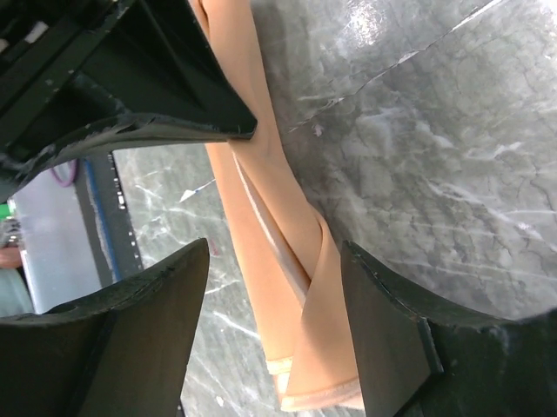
[request] need distance the spot at pixel [448, 235] to the spot at pixel [62, 268]
Report lengths in inches. Round it. Digits only.
[reply] 23
[request] need distance the spot at pixel [46, 316] to the spot at pixel [255, 359]
Report lengths in inches. Round it. Digits only.
[reply] 8
[request] need distance the spot at pixel [479, 152] to the spot at pixel [159, 189]
Report lengths in inches. Round it. Digits only.
[reply] 10
[request] whether the spot at pixel [62, 268] is farther from the viewer than the spot at pixel [448, 235]
[reply] Yes
[request] Is the spot at pixel [255, 359] nearer than 20 in to the camera or not?
[reply] Yes
